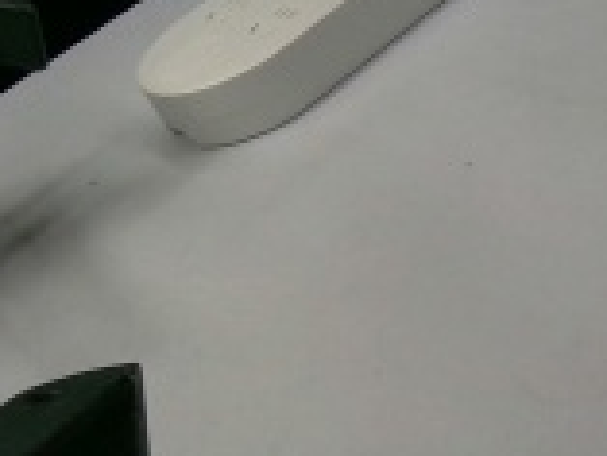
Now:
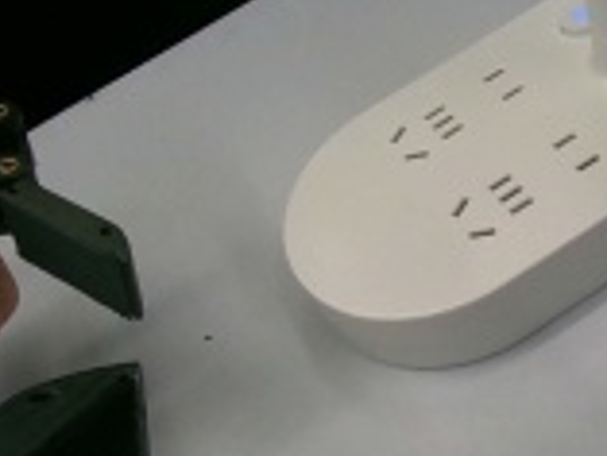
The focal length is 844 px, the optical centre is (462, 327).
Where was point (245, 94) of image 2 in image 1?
[104, 69]
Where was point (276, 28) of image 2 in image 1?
[123, 33]
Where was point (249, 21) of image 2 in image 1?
[102, 36]
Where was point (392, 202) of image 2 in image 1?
[209, 41]
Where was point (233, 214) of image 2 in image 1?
[104, 123]
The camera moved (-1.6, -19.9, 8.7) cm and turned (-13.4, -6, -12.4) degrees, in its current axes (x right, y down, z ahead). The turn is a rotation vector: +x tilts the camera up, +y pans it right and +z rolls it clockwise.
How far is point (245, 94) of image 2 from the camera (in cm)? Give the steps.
Same point in image 1: (104, 69)
Lens distortion: small
With the camera's turn undone = (104, 69) rotated by (13.4, 6, 12.4) degrees = (259, -223)
Disparity in y = -223 − 94 = -317 px
Pixels from centre = -223 − 327 = -550 px
Depth = (focal length × move down − pixels from centre × move ahead) / disparity = (844 × (-19.9) − (-550) × 8.7) / (-317) = (-16795.6 − (-4785)) / (-317) = -12010.6 / (-317) = 37.9 cm
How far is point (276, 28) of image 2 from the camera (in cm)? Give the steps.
Same point in image 1: (123, 33)
Lens distortion: small
With the camera's turn undone = (123, 33) rotated by (13.4, 6, 12.4) degrees = (284, -263)
Disparity in y = -263 − 28 = -291 px
Pixels from centre = -263 − 327 = -590 px
Depth = (focal length × move down − pixels from centre × move ahead) / disparity = (844 × (-19.9) − (-590) × 8.7) / (-291) = (-16795.6 − (-5133)) / (-291) = -11662.6 / (-291) = 40.1 cm
